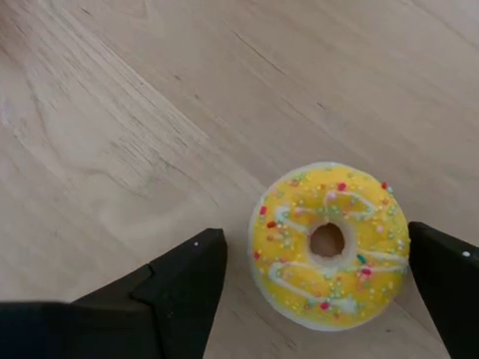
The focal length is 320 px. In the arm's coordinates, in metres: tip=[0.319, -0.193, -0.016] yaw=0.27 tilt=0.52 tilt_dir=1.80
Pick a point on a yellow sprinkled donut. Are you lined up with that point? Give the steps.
Yellow sprinkled donut: at (327, 244)
Spot straight below the gripper: (318, 235)
Gap right in the picture ≈ 0.000 m
Gap up in the picture ≈ -0.002 m
Picture right, in the arm's axes = (cos(yaw), sin(yaw)) = (cos(0.27), sin(0.27)) = (0.964, 0.267)
Picture up, in the arm's axes = (-sin(yaw), cos(yaw)) = (-0.267, 0.964)
Move = gap right × picture right + gap up × picture up = 0.000 × (0.964, 0.267) + (-0.002) × (-0.267, 0.964) = (0.001, -0.002) m
Target = tip + move = (0.319, -0.193) + (0.001, -0.002) = (0.320, -0.195) m
Length of the move = √(0.001² + (-0.002)²) = 0.002 m
Lined up (within 0.02 m)? 0.002 < 0.02, so yes
